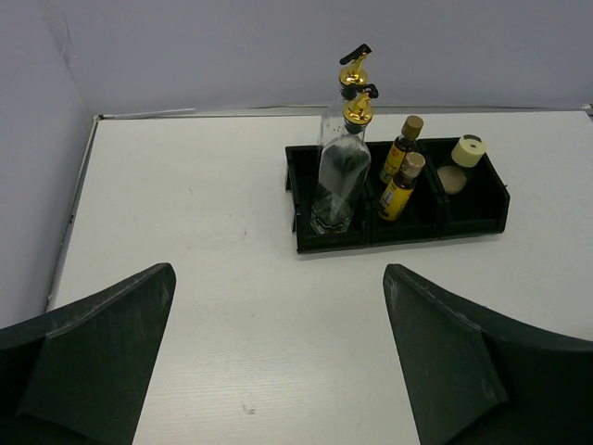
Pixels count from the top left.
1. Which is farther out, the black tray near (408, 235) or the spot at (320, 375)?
The black tray near (408, 235)
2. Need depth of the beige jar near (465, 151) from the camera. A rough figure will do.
0.60 m
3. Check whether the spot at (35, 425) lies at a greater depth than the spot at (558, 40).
No
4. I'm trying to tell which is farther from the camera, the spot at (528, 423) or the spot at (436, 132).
The spot at (436, 132)
